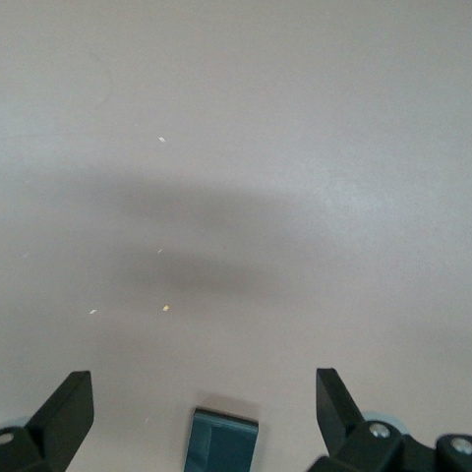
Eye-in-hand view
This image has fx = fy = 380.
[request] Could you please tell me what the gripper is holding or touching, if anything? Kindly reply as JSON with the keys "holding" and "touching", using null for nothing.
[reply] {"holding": null, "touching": null}
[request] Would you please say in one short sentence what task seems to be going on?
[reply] The robot may be about to pick up the dark teal object, though the photo alone doesn't confirm it.
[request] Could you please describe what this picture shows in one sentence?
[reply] Two black gripper fingers reach in at the bottom of the view over a plain, light grey surface with a few tiny specks, and a dark teal, rectangular-looking object is partly visible between them.
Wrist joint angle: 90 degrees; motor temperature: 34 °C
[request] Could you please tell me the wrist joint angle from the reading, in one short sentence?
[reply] The wrist joint angle is 90 degrees.
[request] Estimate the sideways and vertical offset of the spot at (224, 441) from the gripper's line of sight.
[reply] Correction is 0.8 cm right and 18.7 cm down.
